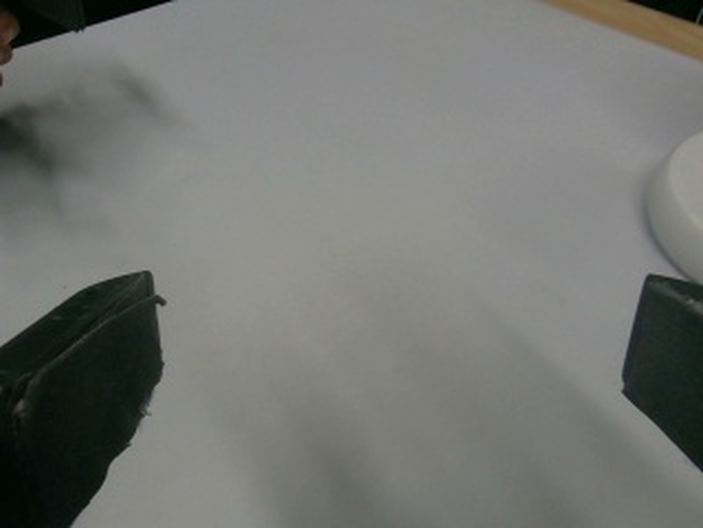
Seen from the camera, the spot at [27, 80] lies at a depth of 396 millimetres.
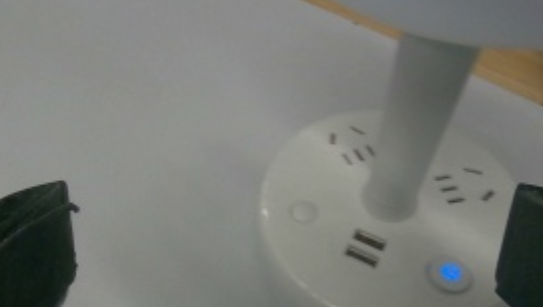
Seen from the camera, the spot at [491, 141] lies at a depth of 258 millimetres.
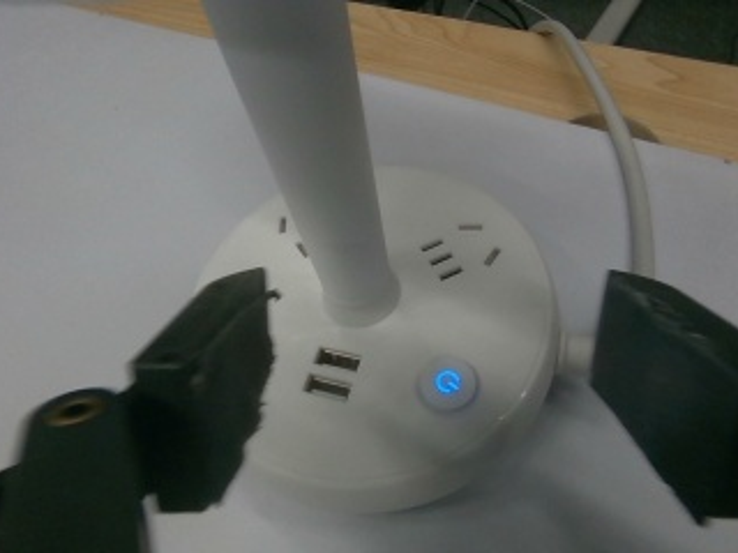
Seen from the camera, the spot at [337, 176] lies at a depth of 107 millimetres.
